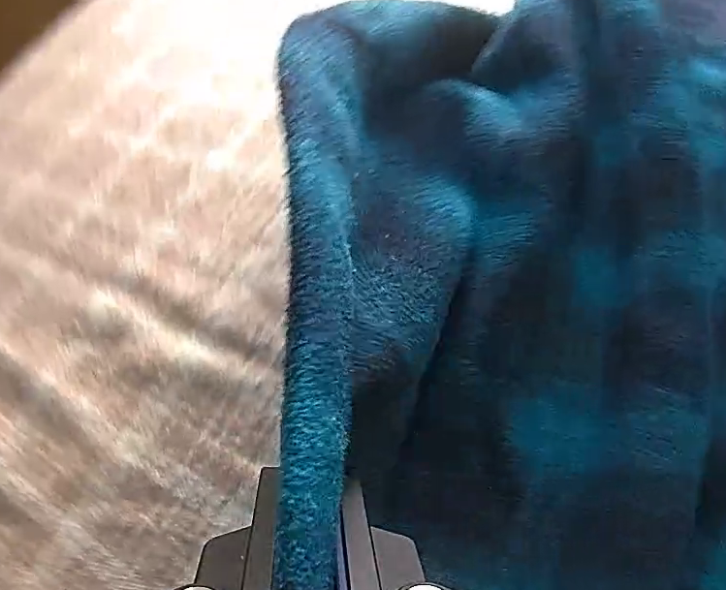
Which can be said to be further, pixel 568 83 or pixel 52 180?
pixel 52 180

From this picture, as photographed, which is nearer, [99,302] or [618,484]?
[618,484]

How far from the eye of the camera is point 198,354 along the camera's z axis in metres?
0.198

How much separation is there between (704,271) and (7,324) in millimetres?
269

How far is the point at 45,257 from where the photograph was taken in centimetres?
23.1

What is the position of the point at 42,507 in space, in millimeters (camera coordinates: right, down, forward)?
(-112, 74, 176)

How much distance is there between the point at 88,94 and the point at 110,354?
167 millimetres

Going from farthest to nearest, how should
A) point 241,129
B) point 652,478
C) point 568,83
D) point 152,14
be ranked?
point 152,14
point 241,129
point 568,83
point 652,478

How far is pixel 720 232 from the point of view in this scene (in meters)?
0.187

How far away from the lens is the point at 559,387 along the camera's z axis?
17.4 cm

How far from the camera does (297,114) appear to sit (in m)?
0.146

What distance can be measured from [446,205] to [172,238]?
11.1 cm

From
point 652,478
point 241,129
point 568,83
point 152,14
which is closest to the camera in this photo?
point 652,478

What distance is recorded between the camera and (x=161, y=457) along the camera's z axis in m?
0.181

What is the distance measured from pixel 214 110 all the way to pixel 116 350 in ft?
0.406

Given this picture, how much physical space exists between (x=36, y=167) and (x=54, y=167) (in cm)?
1.4

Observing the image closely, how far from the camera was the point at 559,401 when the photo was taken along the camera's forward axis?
0.172m

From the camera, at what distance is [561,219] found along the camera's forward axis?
0.190 metres

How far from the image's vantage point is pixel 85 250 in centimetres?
22.9

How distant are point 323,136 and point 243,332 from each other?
0.082 meters

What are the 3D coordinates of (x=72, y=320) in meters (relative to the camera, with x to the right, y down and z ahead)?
(-0.114, 0.009, 0.213)

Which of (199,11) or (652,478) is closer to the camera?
(652,478)

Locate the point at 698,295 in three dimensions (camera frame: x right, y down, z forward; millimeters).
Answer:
(111, -1, 173)
